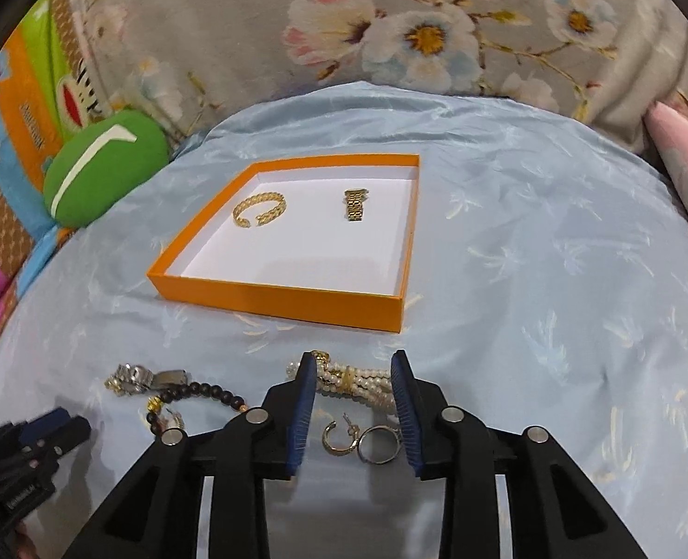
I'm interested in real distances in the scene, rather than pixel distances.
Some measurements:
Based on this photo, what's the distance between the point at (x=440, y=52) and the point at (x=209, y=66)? I'd say 45.4 cm.
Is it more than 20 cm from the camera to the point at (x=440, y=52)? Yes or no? yes
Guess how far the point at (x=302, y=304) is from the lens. 16.8 cm or so.
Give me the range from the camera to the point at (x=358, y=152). 38.7 cm or so.
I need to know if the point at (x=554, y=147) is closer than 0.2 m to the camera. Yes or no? no
